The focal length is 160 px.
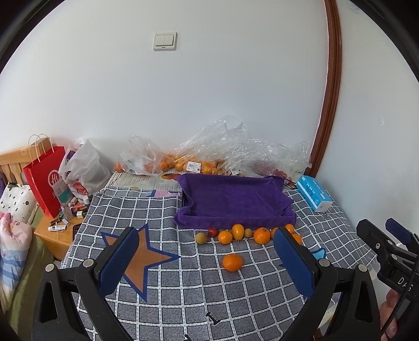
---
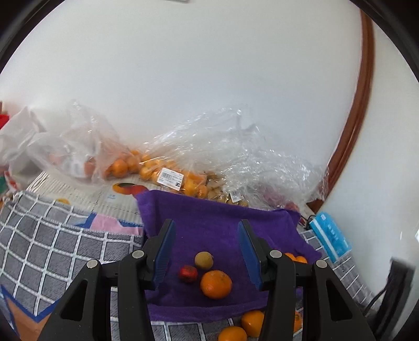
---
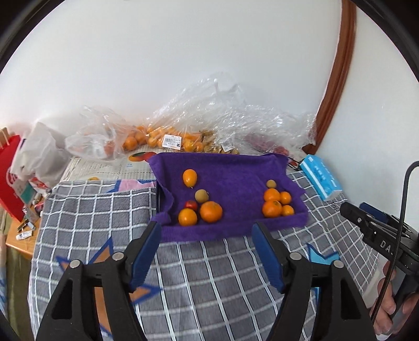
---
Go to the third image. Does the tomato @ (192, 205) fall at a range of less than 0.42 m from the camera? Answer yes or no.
Yes.

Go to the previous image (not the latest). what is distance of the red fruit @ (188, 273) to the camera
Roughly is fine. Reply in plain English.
I'd say 0.18 m.

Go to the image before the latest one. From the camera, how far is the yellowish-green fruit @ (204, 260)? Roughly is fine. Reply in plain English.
Maybe 0.20 m.

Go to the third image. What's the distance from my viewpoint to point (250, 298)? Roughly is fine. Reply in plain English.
It's 0.20 m away.

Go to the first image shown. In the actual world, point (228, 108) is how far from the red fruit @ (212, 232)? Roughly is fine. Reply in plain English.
Looks like 0.48 m.

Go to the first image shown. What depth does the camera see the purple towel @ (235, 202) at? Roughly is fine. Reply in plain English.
I'd estimate 0.49 m.

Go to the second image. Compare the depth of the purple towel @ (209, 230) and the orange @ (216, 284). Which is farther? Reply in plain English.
It's the purple towel.

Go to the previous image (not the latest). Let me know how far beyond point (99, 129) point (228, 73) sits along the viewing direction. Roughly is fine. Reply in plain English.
I'd say 0.15 m.

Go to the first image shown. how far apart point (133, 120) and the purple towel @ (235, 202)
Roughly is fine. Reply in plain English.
Looks like 0.51 m.

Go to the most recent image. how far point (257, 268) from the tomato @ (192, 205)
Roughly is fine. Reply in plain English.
Estimated: 0.17 m.

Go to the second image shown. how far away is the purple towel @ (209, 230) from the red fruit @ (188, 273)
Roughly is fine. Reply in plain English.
Around 0.12 m.

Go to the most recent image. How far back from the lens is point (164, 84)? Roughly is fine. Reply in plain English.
Depth: 0.40 m.

